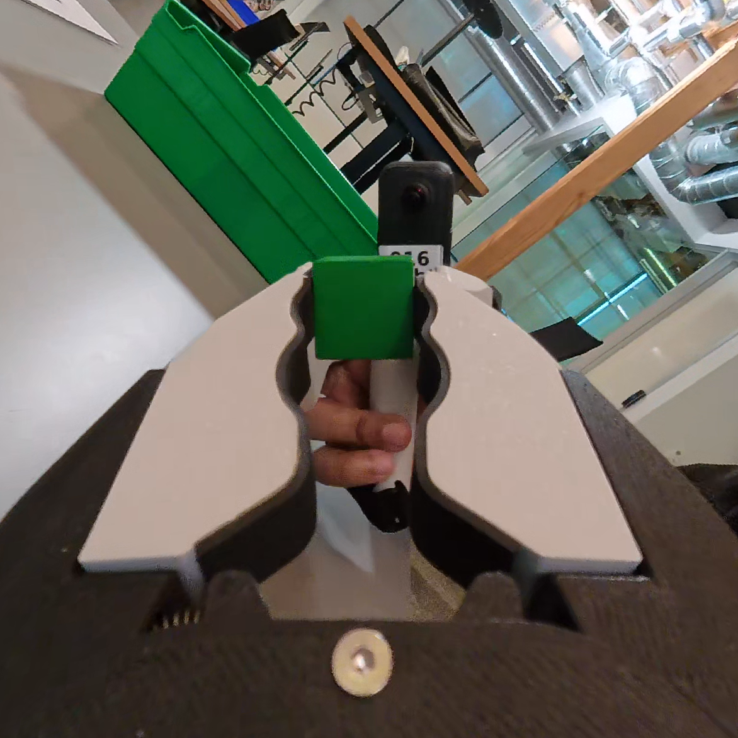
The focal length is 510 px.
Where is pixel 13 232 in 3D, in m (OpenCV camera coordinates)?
(-0.165, -0.065, 0.230)

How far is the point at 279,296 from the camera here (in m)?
0.113

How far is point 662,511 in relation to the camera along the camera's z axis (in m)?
0.070

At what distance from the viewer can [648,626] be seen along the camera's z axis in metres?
0.059

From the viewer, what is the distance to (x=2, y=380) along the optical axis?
7.10 inches

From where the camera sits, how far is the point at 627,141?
268.1cm

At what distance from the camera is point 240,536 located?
69 millimetres

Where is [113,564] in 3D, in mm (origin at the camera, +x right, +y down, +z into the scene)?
(-32, 23, 66)

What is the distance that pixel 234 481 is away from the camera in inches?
2.94

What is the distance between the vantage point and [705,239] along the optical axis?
4.016 m

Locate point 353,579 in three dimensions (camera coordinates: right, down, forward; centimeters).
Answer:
(-0.9, 10.8, 28.2)

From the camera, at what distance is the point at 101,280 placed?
0.262 metres
